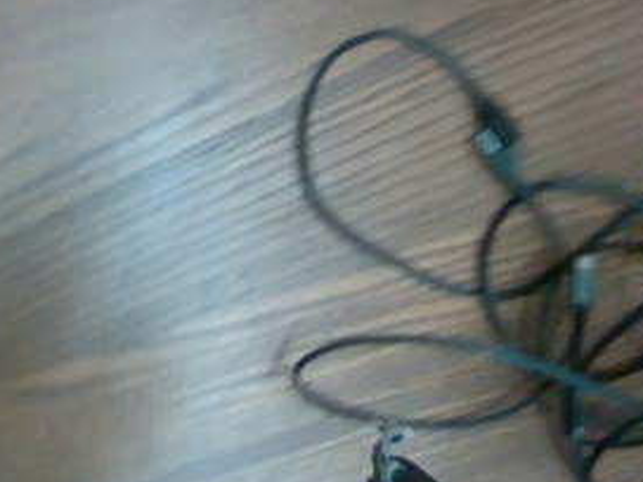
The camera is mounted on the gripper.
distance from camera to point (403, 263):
0.447 metres
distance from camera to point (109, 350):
0.399 metres
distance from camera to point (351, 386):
0.436 metres
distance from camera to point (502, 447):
0.460 metres
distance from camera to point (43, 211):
0.391 metres
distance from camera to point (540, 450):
0.467 metres
